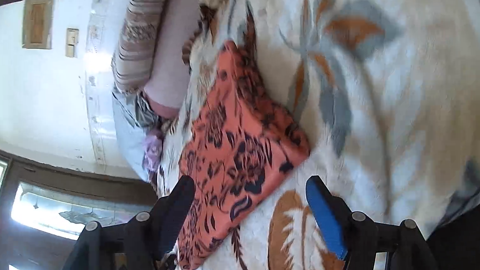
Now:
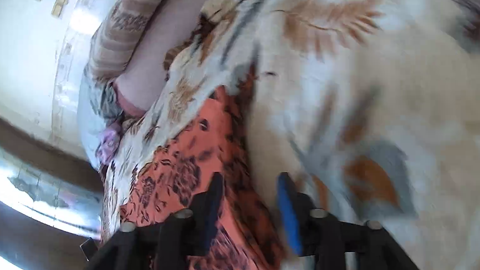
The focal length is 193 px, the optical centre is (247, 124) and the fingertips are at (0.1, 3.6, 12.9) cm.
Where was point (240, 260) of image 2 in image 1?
[266, 154]
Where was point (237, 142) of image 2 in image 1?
[250, 69]
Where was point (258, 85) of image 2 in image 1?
[256, 27]
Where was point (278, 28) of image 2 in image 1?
out of view
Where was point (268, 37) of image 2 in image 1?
out of view
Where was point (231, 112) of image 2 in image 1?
[241, 54]
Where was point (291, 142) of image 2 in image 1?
[289, 44]
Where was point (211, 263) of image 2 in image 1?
[245, 176]
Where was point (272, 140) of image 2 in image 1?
[275, 54]
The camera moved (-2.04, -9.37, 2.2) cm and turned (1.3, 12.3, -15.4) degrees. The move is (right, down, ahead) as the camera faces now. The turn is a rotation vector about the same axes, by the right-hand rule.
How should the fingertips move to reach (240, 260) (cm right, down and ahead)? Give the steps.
Match in image 1: (266, 154)
Lens distortion: too large to triangulate
Estimated depth ≈ 12.9 cm
Right of the camera ≈ -0.6 cm
Down from the camera ≈ 11.0 cm
Offset = (right, down, depth) - fingertips = (-0.6, 11.0, 12.9) - (0.1, 3.6, 12.9) = (-0.7, 7.4, 0.0) cm
Between the fingers? no
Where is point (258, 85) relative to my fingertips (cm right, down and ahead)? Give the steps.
Match in image 1: (256, 27)
Lens distortion: too large to triangulate
Estimated depth ≈ 25.8 cm
Right of the camera ≈ 1.6 cm
Down from the camera ≈ -5.3 cm
Offset = (right, down, depth) - fingertips = (1.6, -5.3, 25.8) - (0.1, 3.6, 12.9) = (1.5, -8.9, 12.9) cm
Between the fingers? no
